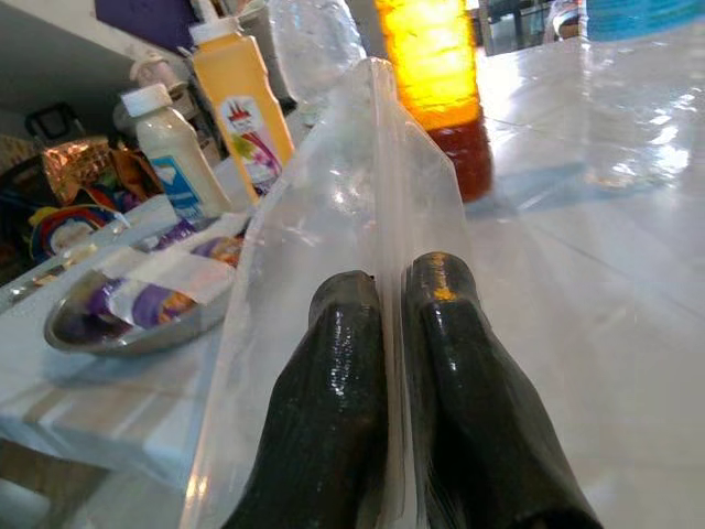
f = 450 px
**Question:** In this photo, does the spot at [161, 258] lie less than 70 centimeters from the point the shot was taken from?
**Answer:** Yes.

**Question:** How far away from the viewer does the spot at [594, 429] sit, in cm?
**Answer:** 15.9 centimeters.

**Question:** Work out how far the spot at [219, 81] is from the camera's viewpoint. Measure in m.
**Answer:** 0.337 meters.

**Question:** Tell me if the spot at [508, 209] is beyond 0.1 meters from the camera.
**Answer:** Yes.

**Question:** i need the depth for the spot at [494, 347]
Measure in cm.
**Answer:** 6.7 centimeters.

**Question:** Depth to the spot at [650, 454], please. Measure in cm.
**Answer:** 14.6 centimeters.

